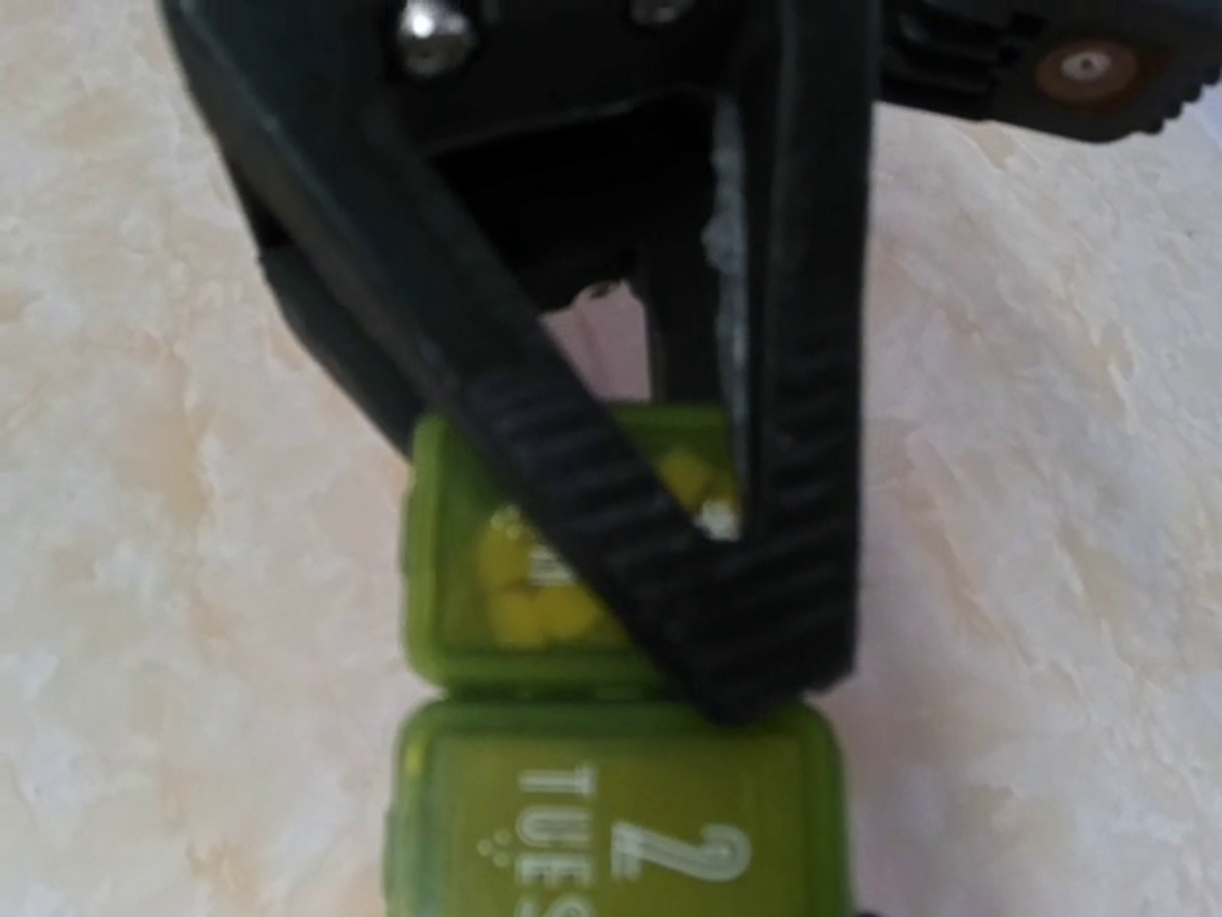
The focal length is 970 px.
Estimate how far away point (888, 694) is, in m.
0.23
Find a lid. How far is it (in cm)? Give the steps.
Pixel: (537, 810)
Opposite edges: (392, 809), (842, 809)
Size in pixels = 842 - 392 = 450 px
True size: about 3.8 cm
Depth = focal length * true size / size in pixels = 970 * 3.8 / 450 = 8.2 cm
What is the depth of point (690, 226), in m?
0.13
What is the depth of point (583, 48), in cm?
8.5
